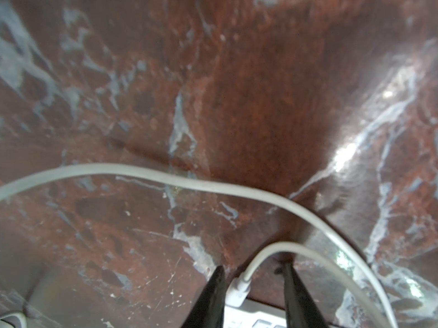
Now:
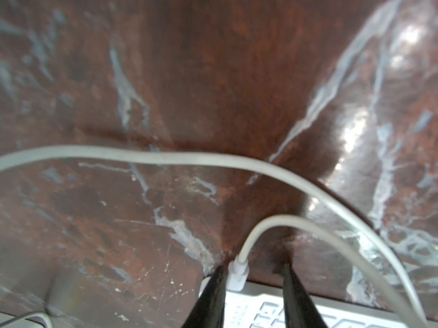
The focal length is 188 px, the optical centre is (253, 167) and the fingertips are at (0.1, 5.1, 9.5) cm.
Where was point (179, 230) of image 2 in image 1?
[193, 245]
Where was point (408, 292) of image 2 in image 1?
[390, 319]
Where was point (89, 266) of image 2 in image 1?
[91, 269]
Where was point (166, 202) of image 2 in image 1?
[188, 220]
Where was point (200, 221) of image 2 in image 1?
[216, 239]
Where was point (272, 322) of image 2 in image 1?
out of view
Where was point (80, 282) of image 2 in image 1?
[75, 284]
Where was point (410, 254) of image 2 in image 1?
[393, 287]
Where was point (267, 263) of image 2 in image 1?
[268, 283]
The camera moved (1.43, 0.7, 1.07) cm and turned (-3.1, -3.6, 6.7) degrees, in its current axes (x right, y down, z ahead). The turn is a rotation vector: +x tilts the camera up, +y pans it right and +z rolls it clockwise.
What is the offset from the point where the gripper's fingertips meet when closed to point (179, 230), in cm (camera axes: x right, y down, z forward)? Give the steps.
Match in image 1: (193, 245)
Lens distortion: small
Without the rotation = (193, 245) rotated by (3.1, 3.6, -6.7) degrees = (215, 238)
Parallax in x = 215 - 179 = 36 px
Pixels from centre = 215 - 253 = -38 px
Depth = (focal length * move right - pixels from centre * move ahead) / parallax = (188 * 1.43 - (-38) * 1.07) / 36 = (268.84 - (-40.66)) / 36 = 309.5 / 36 = 8.6 cm
Right of the camera ~ -3.4 cm
Down from the camera ~ 2.7 cm
Offset = (right, down, depth) - fingertips = (-3.4, 2.7, 8.6) - (0.1, 5.1, 9.5) = (-3.5, -2.4, -0.9) cm
If I closed now, would that point be between the fingertips? no
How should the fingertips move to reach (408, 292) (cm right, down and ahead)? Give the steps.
Match in image 1: (390, 319)
Lens distortion: small, but non-square pixels can throw off triangulation
Depth ~ 9.3 cm
Right of the camera ~ 7.7 cm
Down from the camera ~ 5.8 cm
Offset = (right, down, depth) - fingertips = (7.7, 5.8, 9.3) - (0.1, 5.1, 9.5) = (7.6, 0.7, -0.2) cm
If I closed now, would that point be between the fingertips? no
